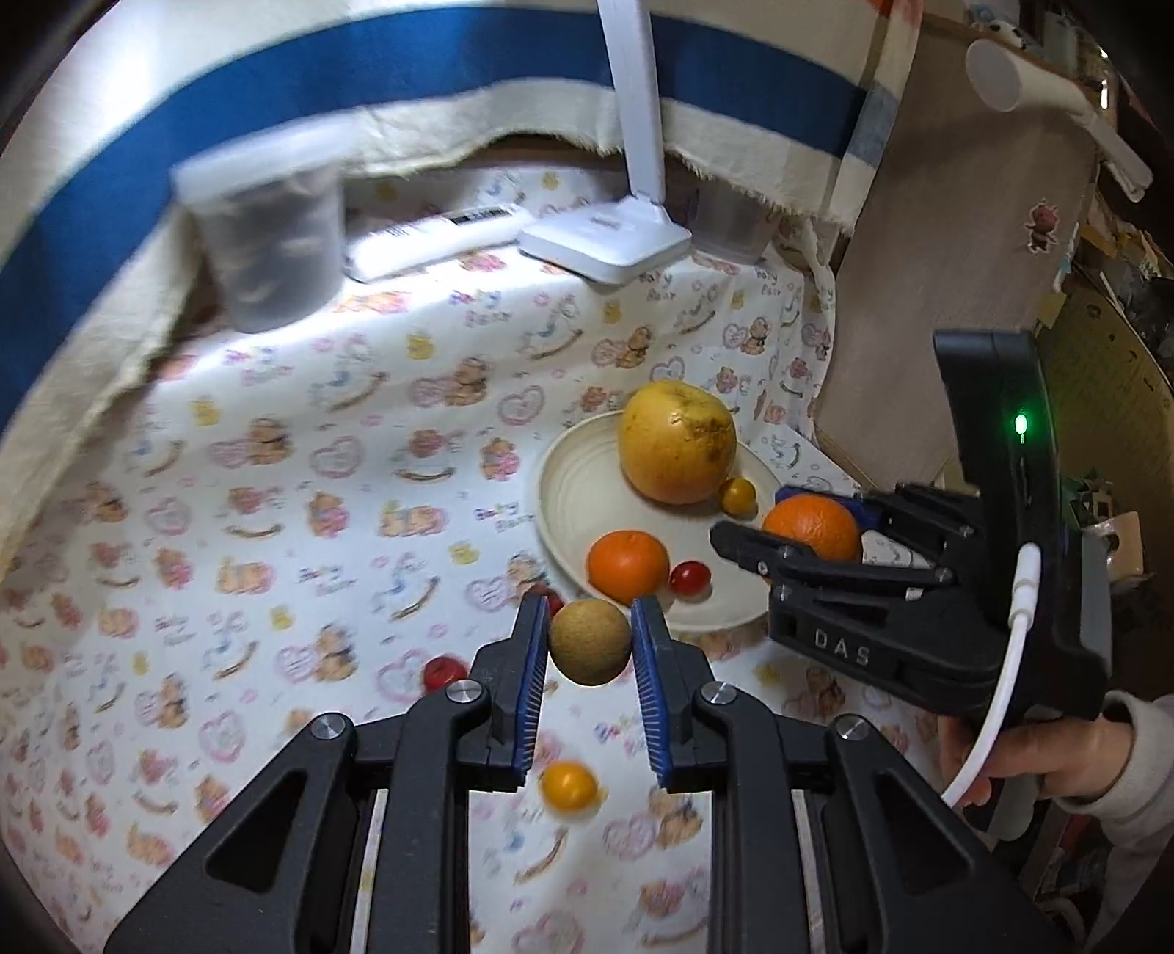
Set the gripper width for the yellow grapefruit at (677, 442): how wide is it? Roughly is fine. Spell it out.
eighty-three millimetres
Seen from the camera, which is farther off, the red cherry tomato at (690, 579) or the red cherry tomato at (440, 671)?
the red cherry tomato at (690, 579)
